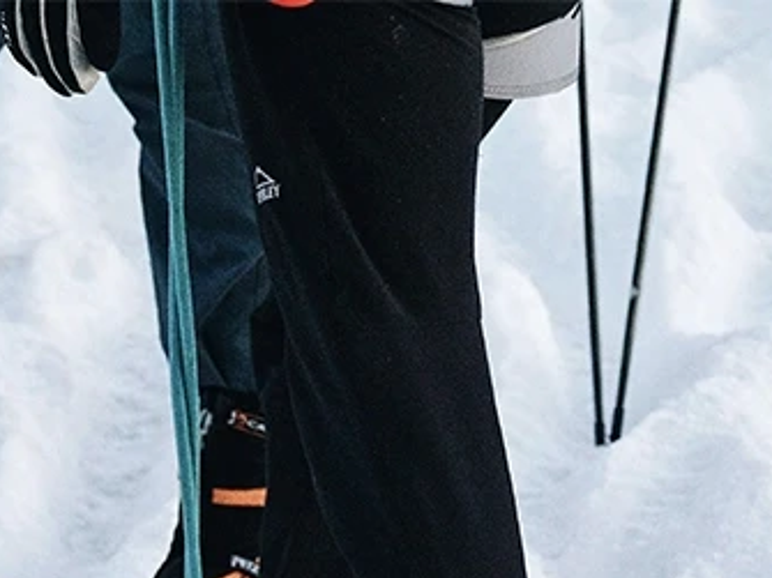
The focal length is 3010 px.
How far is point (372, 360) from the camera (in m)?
1.898
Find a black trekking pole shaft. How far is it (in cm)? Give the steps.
Position in the image: (591, 249)
Edge pixels: (581, 14), (600, 443)
Size in pixels = sqrt((600 - 581)**2 + (443 - 14)**2) = 429 px
Real size ~ 43.2 cm
Distance = focal length * real size / size in pixels = 3010 * 43.2 / 429 = 303.1 cm
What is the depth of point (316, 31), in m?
1.854
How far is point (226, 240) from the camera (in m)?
2.588
